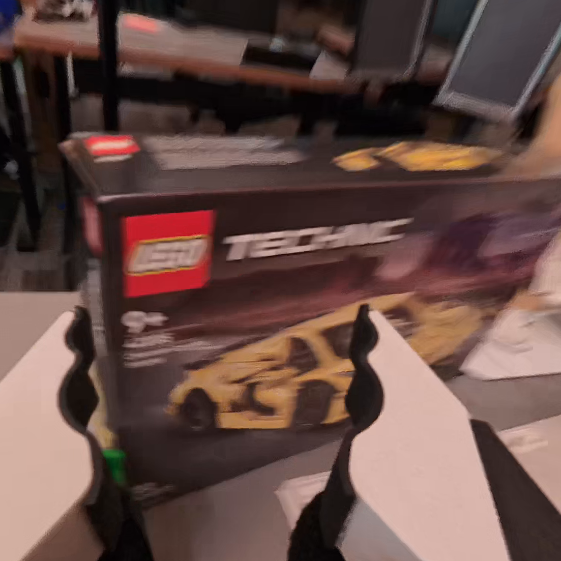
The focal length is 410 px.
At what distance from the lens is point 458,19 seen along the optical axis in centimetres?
371.3

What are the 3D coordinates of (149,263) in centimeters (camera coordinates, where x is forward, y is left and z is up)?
(18.2, 6.0, 0.6)

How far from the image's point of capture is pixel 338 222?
232 millimetres

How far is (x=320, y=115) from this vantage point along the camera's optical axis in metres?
1.819

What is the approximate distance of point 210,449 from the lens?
0.960ft

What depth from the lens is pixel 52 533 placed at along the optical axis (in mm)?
54

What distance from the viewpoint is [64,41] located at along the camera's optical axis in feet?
4.099

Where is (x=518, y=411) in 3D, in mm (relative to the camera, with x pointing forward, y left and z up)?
(517, -283, -165)

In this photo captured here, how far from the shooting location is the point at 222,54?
1.547 metres

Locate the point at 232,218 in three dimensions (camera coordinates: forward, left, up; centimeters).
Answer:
(19.4, 2.3, 2.6)

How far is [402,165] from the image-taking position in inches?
10.57

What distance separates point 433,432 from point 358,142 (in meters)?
0.236

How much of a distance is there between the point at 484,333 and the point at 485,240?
0.488 ft

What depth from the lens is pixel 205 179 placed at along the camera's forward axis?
7.49 inches

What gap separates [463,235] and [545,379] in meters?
0.401
